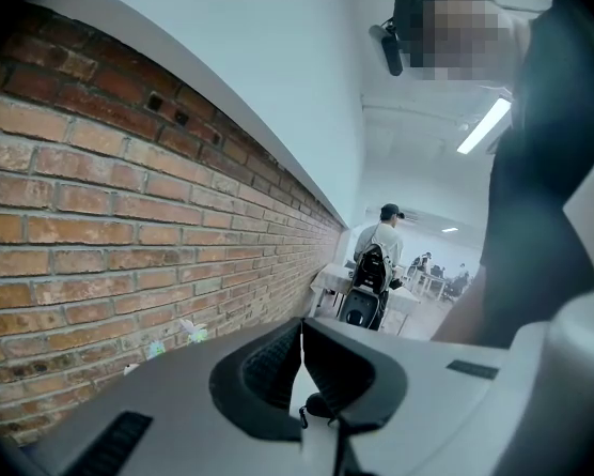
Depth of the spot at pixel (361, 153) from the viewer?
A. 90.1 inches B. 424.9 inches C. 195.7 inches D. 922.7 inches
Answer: A. 90.1 inches
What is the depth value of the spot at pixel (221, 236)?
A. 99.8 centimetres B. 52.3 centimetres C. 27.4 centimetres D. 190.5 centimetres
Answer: B. 52.3 centimetres
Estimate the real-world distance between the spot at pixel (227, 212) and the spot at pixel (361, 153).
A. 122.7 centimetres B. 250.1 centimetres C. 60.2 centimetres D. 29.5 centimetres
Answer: B. 250.1 centimetres
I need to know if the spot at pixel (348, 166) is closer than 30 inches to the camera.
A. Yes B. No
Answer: B. No
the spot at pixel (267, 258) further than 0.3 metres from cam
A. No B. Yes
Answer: B. Yes
